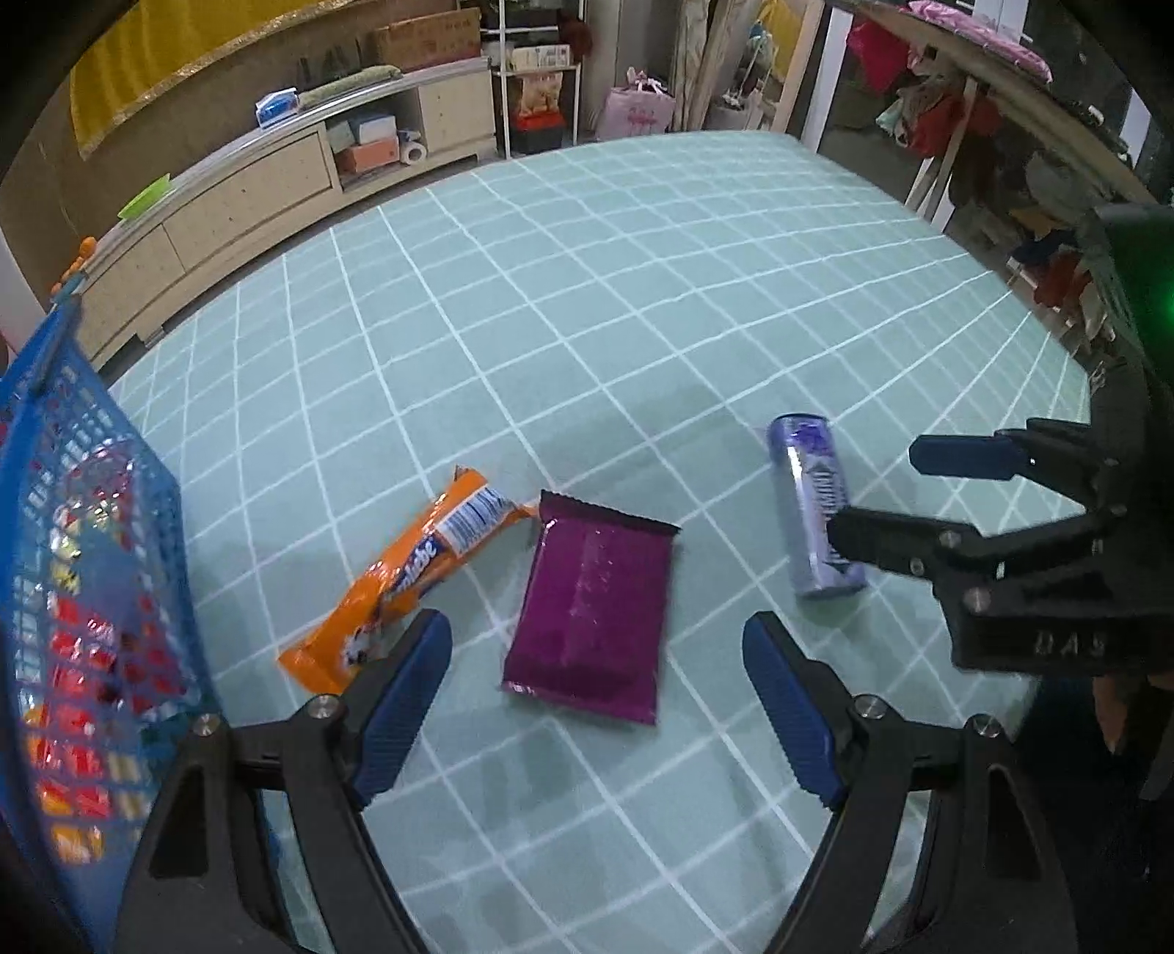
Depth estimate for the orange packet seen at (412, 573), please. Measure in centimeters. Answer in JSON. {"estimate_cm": 13.9}
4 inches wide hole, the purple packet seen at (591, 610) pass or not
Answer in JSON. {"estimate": true}
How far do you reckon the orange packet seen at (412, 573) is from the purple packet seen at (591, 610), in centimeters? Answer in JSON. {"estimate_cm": 6.1}
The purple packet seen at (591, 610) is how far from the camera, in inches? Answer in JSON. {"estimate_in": 5.7}
